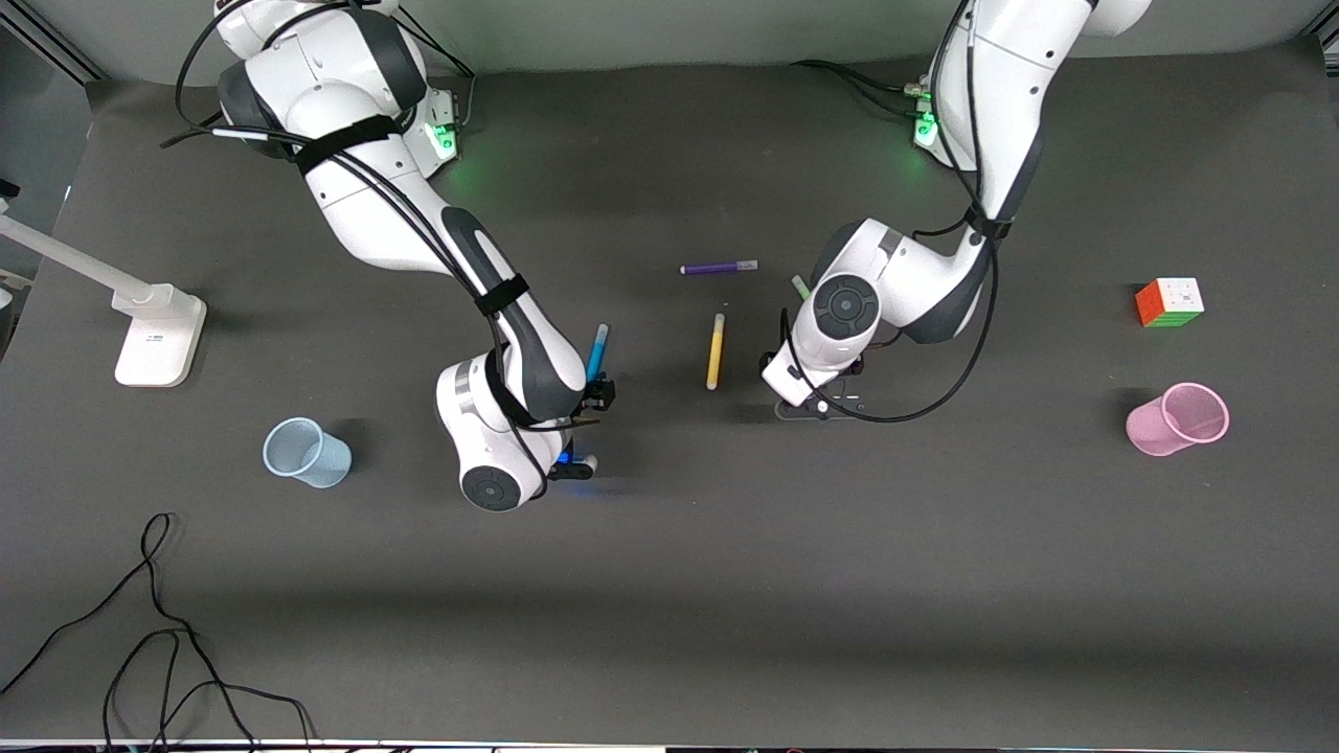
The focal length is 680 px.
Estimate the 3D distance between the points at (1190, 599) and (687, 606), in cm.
70.7
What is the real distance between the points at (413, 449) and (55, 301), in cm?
74.6
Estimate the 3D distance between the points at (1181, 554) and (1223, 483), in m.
0.134
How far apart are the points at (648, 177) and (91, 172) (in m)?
1.082
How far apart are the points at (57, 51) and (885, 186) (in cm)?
155.3
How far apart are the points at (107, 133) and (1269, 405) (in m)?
2.120
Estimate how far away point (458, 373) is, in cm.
77.5
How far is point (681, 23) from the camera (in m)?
1.262
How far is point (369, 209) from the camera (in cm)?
67.7
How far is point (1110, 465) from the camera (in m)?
1.029
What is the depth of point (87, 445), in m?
1.120
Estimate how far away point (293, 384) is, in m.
1.138
